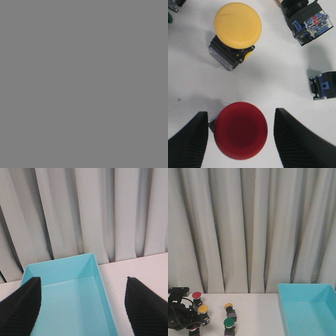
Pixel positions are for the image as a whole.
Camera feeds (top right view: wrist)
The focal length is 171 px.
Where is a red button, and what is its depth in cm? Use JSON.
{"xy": [241, 130], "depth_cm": 12.2}
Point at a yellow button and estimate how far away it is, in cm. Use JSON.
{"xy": [237, 25], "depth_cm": 13.7}
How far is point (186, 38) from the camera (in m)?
0.20
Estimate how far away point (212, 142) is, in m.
0.19
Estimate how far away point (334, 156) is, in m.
0.07
